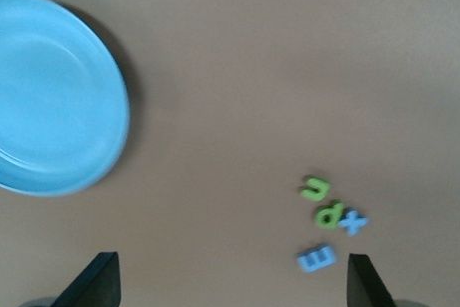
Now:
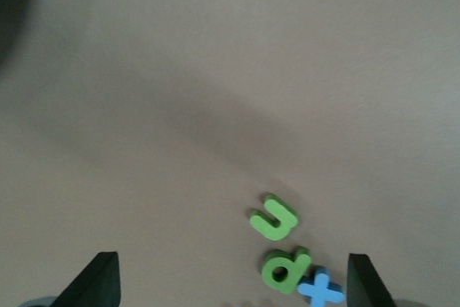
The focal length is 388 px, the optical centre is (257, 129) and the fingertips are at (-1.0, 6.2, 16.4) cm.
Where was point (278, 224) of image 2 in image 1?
[319, 191]
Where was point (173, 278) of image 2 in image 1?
[263, 240]
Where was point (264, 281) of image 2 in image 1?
[318, 225]
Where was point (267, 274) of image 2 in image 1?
[319, 221]
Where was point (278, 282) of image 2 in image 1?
[327, 223]
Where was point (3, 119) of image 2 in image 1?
[142, 177]
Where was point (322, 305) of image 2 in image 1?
[355, 229]
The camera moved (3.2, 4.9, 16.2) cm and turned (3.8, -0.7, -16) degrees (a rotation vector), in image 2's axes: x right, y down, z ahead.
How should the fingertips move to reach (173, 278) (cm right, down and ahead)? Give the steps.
Match in image 1: (263, 240)
Lens distortion: small
With the camera's turn undone = (263, 240) rotated by (-3.8, 0.7, 16) degrees = (233, 266)
Shift in x = 233 - 173 = 60 px
Pixels from centre = 233 - 257 = -24 px
Depth = (focal length * move right - pixels from centre * move ahead) / shift = (388 * 3.2 - (-24) * 16.2) / 60 = (1241.6 - (-388.8)) / 60 = 1630.4 / 60 = 27.2 cm
Right of the camera = (x - centre x) * depth / focal length = (173 - 257) * 27.2 / 388 = -5.9 cm
Down from the camera = (y - centre y) * depth / focal length = (278 - 129) * 27.2 / 388 = 10.4 cm
From the fingertips = (right, down, depth) - fingertips = (-5.9, 10.4, 27.2) - (-1.0, 6.2, 16.4) = (-4.9, 4.2, 10.8) cm
If I closed now, would that point be between the fingertips? no
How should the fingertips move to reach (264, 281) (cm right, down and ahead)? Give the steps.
Match in image 1: (318, 225)
Lens distortion: small
With the camera's turn undone = (318, 225) rotated by (-3.8, 0.7, 16) degrees = (291, 267)
Shift in x = 291 - 264 = 27 px
Pixels from centre = 291 - 257 = 34 px
Depth = (focal length * move right - pixels from centre * move ahead) / shift = (388 * 3.2 - 34 * 16.2) / 27 = (1241.6 - 550.8) / 27 = 690.8 / 27 = 25.6 cm
Right of the camera = (x - centre x) * depth / focal length = (264 - 257) * 25.6 / 388 = 0.5 cm
Down from the camera = (y - centre y) * depth / focal length = (281 - 129) * 25.6 / 388 = 10.0 cm
From the fingertips = (right, down, depth) - fingertips = (0.5, 10.0, 25.6) - (-1.0, 6.2, 16.4) = (1.5, 3.8, 9.2) cm
If I closed now, would that point be between the fingertips? no
